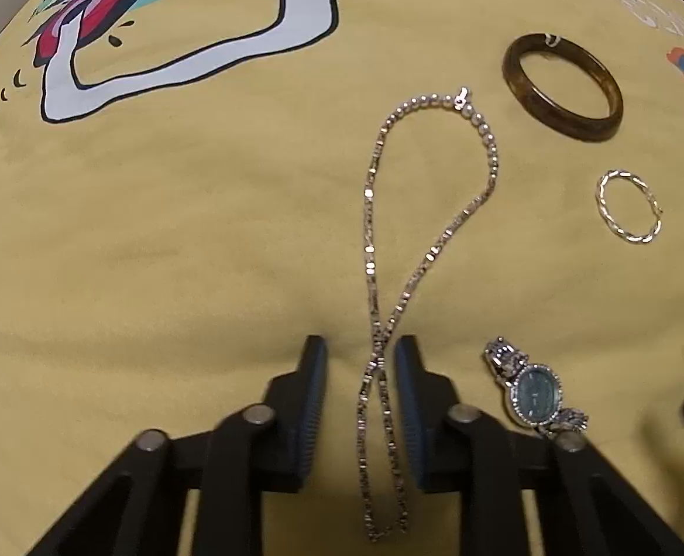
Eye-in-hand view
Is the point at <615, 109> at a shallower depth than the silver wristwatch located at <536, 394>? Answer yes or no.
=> no
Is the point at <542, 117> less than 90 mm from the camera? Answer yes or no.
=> no
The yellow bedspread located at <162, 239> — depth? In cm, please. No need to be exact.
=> 13
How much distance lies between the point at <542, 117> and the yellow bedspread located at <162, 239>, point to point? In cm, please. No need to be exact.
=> 18
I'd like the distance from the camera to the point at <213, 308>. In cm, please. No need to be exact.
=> 12
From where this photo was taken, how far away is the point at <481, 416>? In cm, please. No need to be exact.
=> 8
